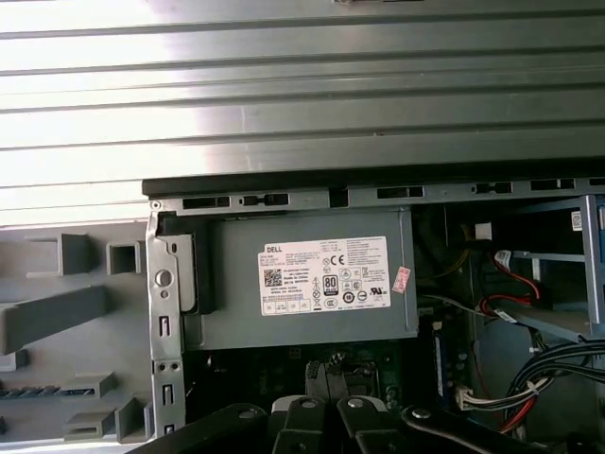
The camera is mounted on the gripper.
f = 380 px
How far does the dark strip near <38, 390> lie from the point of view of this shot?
about 0.360 m
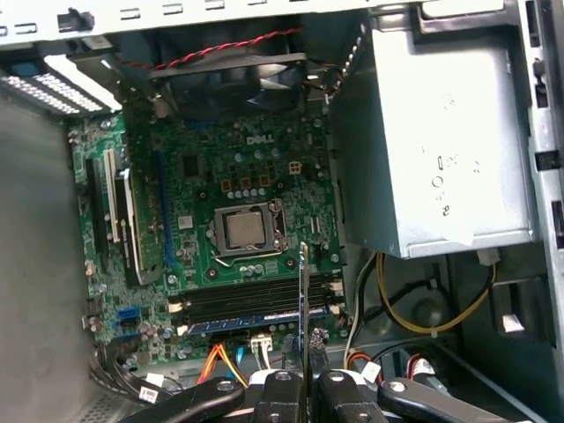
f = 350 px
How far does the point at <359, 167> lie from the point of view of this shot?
about 0.267 m
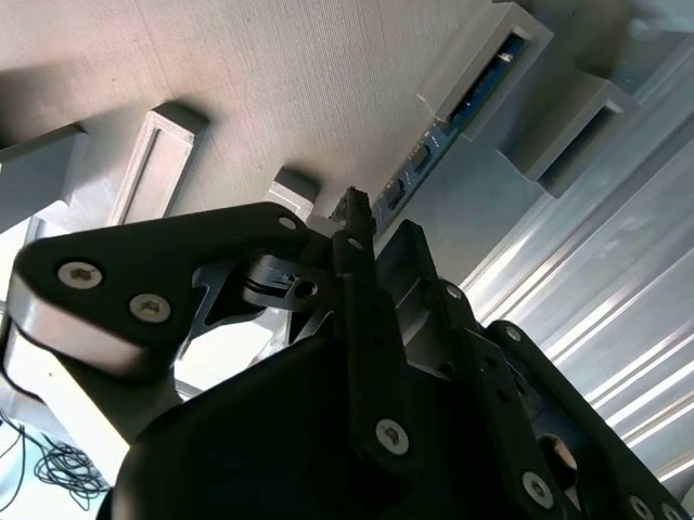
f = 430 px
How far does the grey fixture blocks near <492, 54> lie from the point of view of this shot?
about 0.120 m
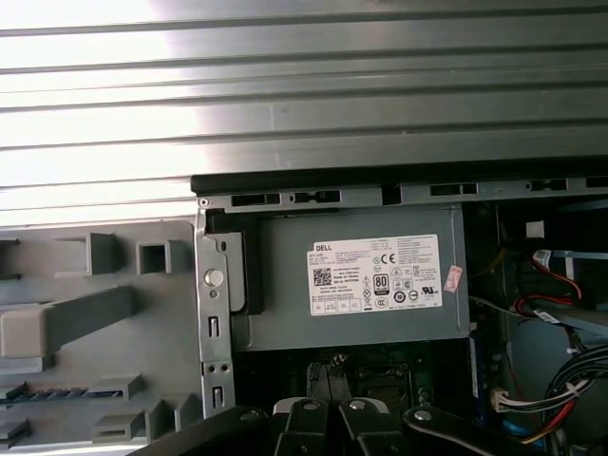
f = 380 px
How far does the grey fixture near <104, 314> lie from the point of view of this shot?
about 0.315 m
